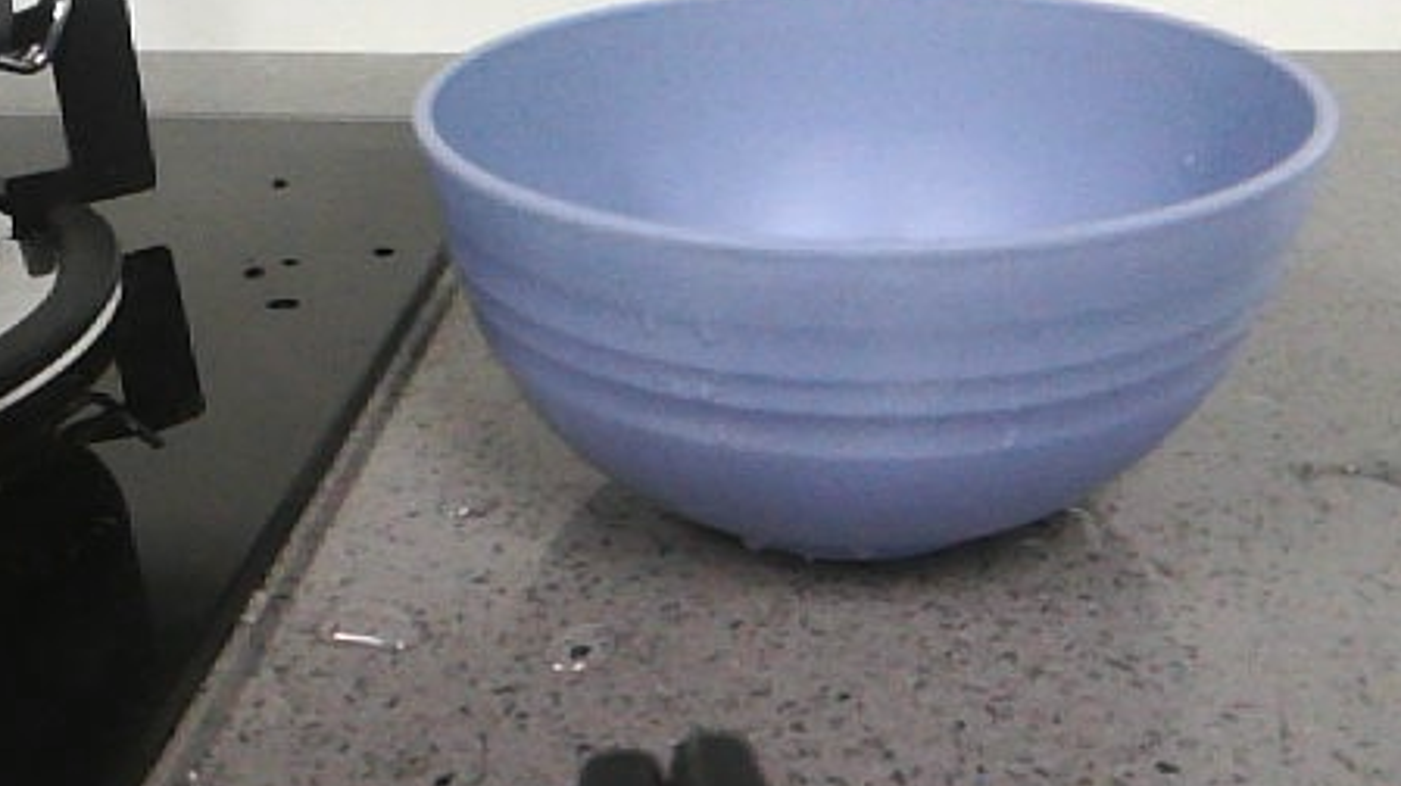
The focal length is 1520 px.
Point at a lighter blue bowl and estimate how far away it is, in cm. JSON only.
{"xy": [881, 257], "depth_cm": 18.8}
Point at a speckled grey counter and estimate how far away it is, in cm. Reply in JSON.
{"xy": [1227, 759], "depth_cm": 21.8}
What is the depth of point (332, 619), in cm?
25.4
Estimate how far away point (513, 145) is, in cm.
28.9
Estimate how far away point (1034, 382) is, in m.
0.20
